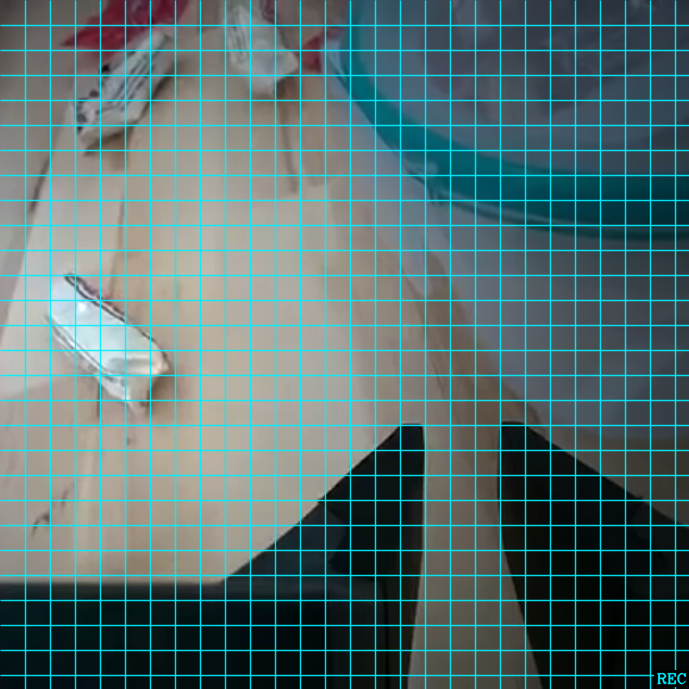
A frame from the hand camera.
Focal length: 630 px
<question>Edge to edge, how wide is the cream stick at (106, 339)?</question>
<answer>18 millimeters.</answer>
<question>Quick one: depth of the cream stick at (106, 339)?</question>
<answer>195 millimeters.</answer>
